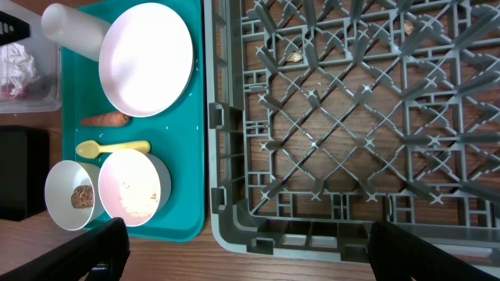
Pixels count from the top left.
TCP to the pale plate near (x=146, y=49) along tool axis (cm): 37.8
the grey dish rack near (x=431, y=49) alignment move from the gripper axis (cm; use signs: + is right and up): (+21.2, +4.5)
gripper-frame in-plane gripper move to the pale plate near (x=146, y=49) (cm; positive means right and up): (-17.4, +3.2)
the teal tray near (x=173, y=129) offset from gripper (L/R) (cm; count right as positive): -12.4
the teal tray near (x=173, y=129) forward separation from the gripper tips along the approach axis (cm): 31.0
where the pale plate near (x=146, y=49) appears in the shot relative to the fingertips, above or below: above
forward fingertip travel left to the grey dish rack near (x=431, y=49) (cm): 23.8
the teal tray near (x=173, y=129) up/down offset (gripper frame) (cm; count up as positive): -8.7
